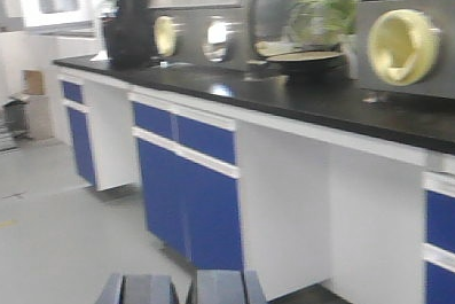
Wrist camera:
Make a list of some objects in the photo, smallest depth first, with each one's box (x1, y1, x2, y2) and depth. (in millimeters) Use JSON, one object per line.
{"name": "blue cabinet", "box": [133, 102, 243, 270], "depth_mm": 1958}
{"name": "blue cabinet", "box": [65, 103, 96, 186], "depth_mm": 3080}

